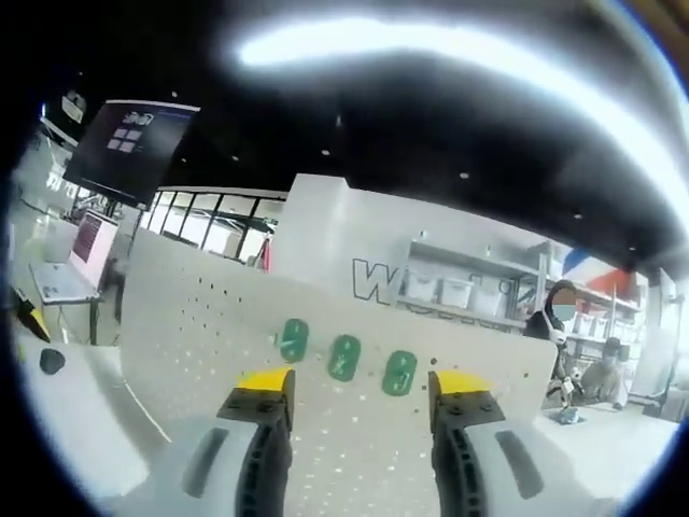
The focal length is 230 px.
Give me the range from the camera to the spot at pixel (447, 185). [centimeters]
Approx. 242.8 cm.

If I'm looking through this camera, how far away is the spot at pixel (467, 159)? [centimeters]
Approx. 196.0 cm.

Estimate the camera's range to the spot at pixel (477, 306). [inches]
Approx. 73.9 in.

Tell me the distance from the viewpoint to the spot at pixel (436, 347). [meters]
Approx. 0.183 m.

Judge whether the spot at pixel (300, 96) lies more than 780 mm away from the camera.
Yes.

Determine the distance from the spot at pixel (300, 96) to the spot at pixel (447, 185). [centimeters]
Approx. 188.8 cm.

